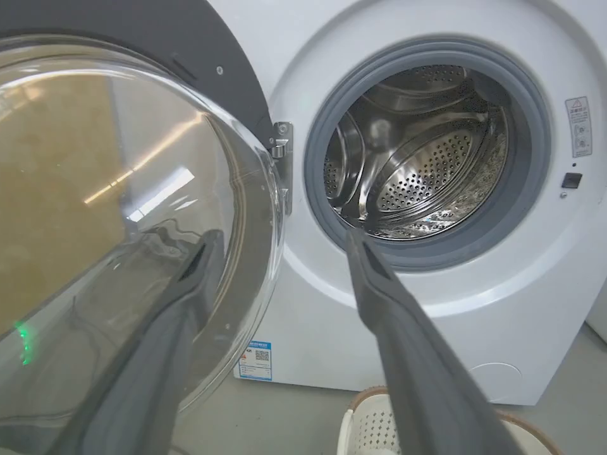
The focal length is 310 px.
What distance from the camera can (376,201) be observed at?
2.804 feet

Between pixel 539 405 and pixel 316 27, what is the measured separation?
82.3cm

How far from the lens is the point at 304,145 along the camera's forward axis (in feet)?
1.44

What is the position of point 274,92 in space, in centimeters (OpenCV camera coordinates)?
(-3.8, -17.8, 40.2)

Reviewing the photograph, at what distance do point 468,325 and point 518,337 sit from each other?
9.2 cm

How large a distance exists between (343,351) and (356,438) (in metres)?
0.14

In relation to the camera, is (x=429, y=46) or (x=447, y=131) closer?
(x=429, y=46)

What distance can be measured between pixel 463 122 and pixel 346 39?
48.1cm

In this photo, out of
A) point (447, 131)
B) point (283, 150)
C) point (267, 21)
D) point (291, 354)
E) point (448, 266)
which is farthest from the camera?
point (447, 131)

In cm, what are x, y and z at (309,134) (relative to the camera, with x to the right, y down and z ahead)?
(0.8, -13.1, 43.5)

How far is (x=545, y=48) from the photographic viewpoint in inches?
14.16

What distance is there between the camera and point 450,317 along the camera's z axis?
52.4 centimetres

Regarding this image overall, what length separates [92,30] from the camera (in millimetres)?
190

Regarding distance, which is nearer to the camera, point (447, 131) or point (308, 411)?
point (308, 411)

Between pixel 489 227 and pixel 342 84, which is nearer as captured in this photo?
pixel 342 84

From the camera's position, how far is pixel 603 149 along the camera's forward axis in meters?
0.40

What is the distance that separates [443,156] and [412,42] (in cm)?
44.1

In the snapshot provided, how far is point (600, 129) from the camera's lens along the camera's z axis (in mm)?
394

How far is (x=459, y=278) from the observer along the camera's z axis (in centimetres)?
51.0

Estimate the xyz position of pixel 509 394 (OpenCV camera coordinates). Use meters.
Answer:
(0.396, 0.322, 0.597)

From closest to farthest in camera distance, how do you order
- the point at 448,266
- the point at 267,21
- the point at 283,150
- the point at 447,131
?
the point at 267,21 → the point at 283,150 → the point at 448,266 → the point at 447,131

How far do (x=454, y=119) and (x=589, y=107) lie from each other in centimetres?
36.2

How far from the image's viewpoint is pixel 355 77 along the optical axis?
0.40 m
